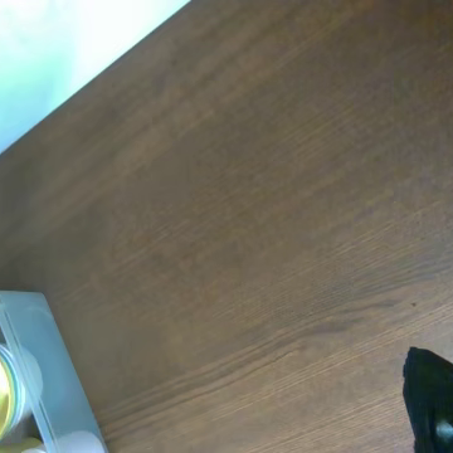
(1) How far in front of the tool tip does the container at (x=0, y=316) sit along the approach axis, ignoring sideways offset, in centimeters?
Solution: 28.7
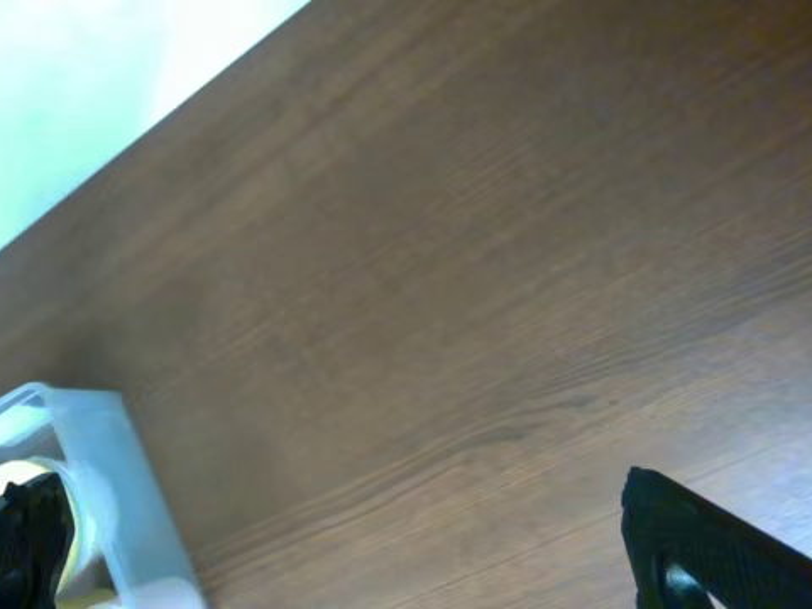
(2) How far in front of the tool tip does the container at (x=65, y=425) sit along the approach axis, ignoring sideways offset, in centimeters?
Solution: 28.4
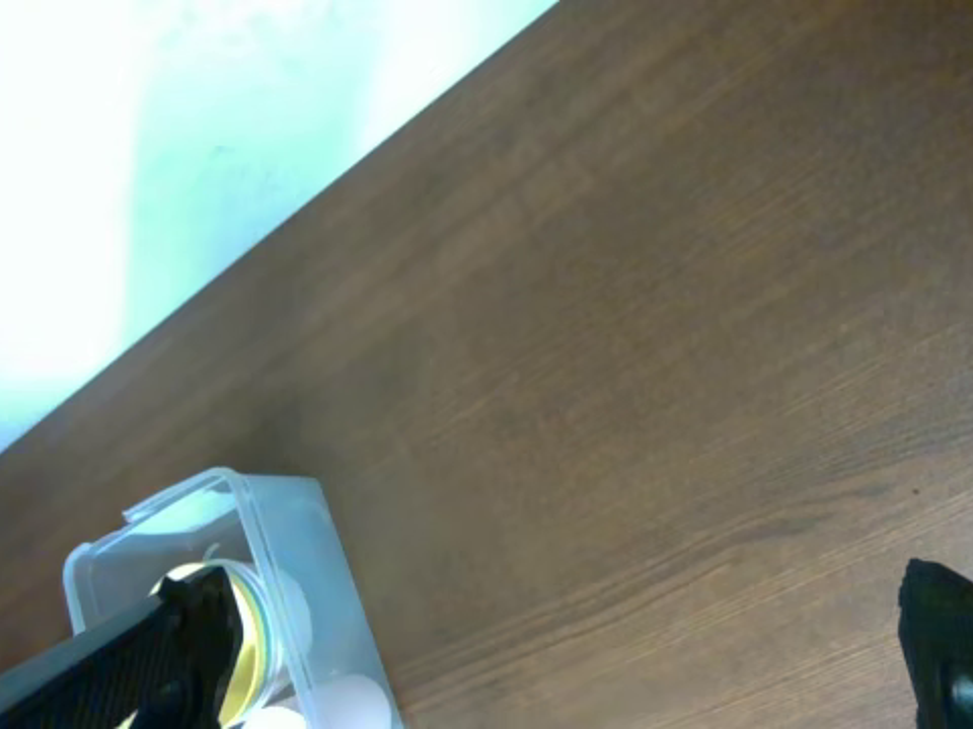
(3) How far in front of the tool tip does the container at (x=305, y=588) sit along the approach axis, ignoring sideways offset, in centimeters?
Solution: 27.0
